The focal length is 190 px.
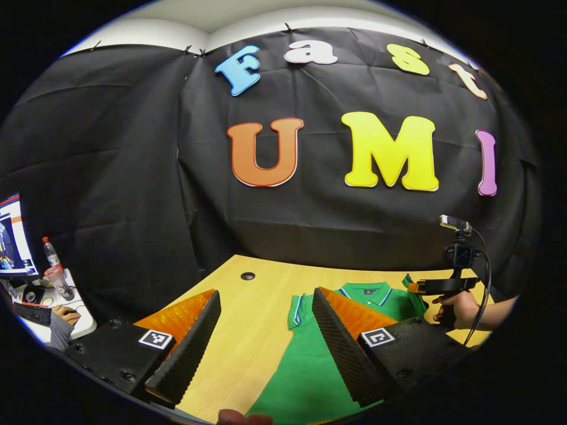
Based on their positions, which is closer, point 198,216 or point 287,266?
point 287,266

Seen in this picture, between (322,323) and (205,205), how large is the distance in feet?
2.438

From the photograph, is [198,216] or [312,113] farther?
[198,216]

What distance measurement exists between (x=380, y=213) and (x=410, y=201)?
4.71 inches

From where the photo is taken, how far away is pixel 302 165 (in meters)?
0.621

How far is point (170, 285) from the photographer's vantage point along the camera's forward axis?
26.25 inches

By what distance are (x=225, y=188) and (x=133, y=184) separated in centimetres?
37.0

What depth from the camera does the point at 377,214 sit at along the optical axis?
0.576 m

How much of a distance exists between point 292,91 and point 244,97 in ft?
0.652

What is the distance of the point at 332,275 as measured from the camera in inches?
23.71

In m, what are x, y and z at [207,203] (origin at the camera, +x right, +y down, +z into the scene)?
(-0.320, -0.045, 0.744)

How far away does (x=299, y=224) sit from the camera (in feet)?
2.172

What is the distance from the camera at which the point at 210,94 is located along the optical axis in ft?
2.100

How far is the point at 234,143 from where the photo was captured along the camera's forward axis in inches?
26.33

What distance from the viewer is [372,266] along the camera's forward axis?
61.7 centimetres

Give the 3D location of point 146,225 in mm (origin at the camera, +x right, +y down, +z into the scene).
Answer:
(-521, 56, 584)

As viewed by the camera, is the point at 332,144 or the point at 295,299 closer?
the point at 295,299

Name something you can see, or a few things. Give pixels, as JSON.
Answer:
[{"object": "bottle", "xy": [52, 260]}, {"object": "monitor", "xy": [6, 235]}]
